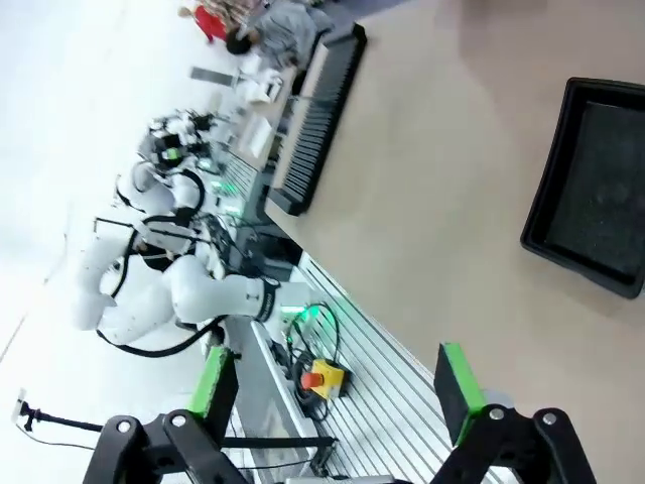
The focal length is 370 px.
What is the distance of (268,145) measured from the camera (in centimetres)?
187.6

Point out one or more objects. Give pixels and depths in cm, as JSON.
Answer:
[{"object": "black tray", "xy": [596, 203], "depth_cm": 27.2}]

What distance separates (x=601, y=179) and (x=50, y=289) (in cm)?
515.7

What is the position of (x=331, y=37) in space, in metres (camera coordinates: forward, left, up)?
(0.829, -0.018, 0.549)

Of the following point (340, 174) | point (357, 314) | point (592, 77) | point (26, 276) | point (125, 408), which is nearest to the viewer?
point (592, 77)

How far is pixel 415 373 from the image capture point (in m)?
0.653

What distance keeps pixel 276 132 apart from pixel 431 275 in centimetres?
155.5

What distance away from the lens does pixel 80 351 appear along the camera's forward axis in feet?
10.203

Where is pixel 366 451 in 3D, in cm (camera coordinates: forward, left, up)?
(71.1, -9.3, -44.3)

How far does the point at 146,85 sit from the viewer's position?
13.726ft

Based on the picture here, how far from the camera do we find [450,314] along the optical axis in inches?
16.73

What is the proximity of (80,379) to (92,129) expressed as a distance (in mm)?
3278

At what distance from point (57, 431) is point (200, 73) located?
295.9 cm

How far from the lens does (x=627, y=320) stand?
230 mm

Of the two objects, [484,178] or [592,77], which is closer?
[592,77]

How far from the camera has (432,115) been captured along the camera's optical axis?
1.704ft

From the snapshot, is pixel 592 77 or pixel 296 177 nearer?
pixel 592 77

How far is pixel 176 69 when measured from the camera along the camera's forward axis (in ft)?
14.012
